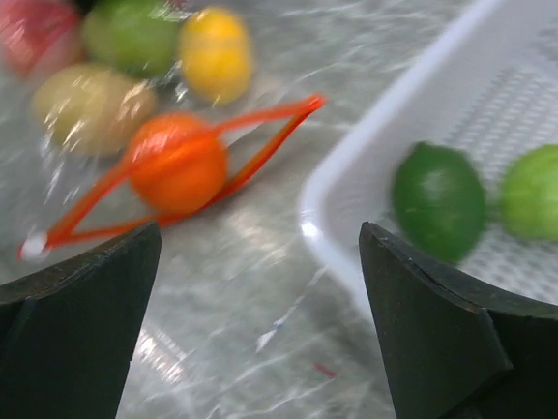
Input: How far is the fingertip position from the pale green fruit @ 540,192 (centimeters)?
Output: roughly 21.9 cm
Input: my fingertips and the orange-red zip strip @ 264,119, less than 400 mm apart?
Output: yes
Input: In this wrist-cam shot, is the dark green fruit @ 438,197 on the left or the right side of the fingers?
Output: right
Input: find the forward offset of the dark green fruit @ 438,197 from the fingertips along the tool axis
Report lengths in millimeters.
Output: roughly 80 mm
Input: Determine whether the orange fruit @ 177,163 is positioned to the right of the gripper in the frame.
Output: no
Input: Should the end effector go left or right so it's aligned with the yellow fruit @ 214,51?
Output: left
